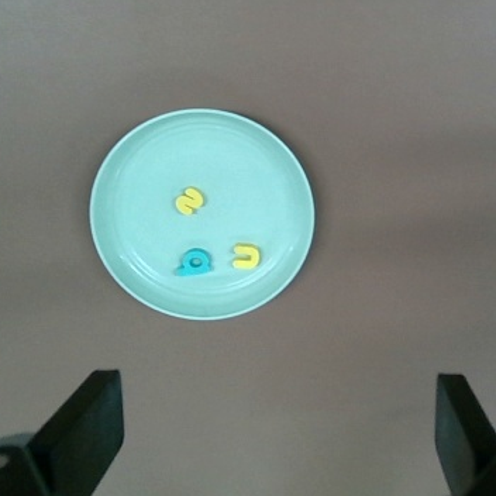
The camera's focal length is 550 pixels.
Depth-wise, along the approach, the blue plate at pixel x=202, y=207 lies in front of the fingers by 349 millimeters.
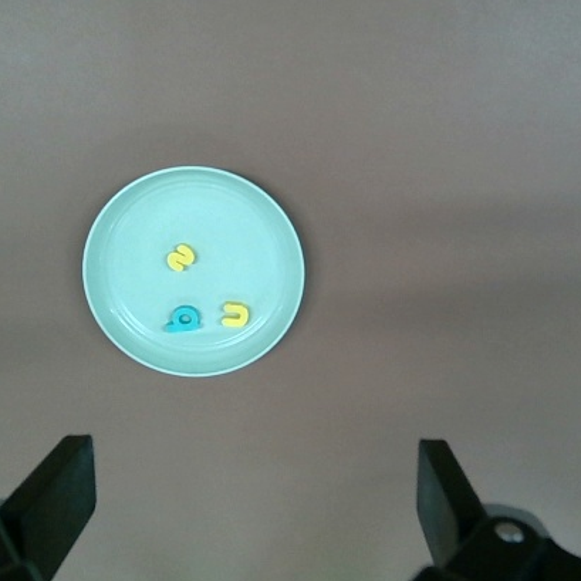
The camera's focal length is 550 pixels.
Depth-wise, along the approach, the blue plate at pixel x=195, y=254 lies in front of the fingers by 356 millimeters.
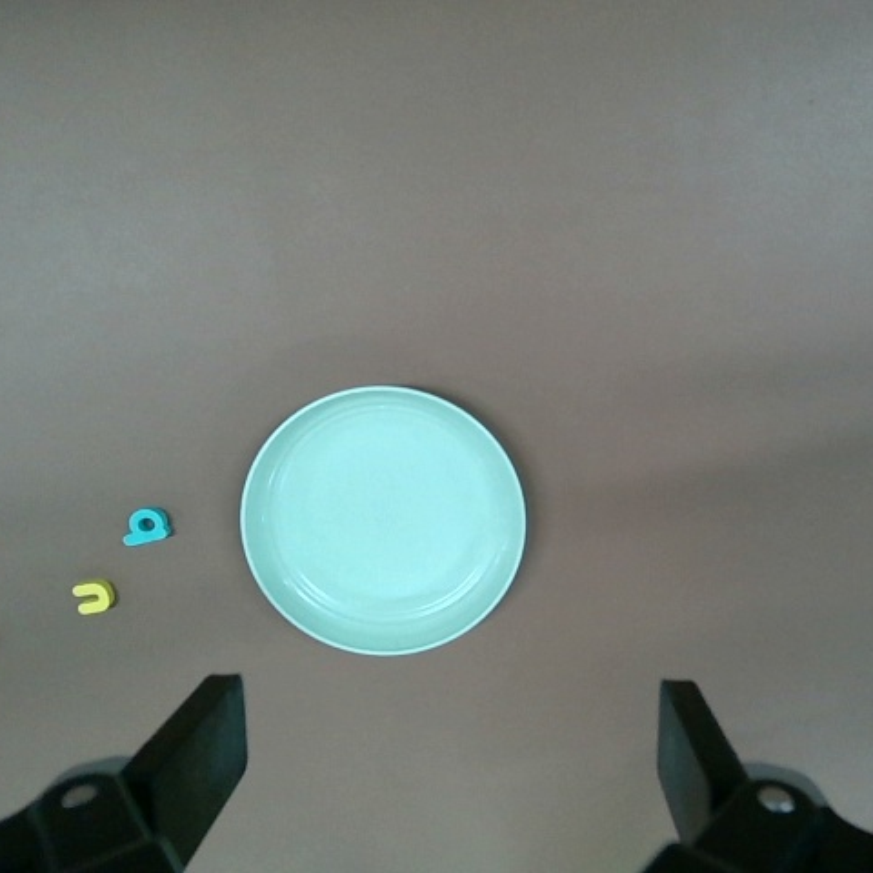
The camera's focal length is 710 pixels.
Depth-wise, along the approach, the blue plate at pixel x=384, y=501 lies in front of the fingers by 349 millimeters.
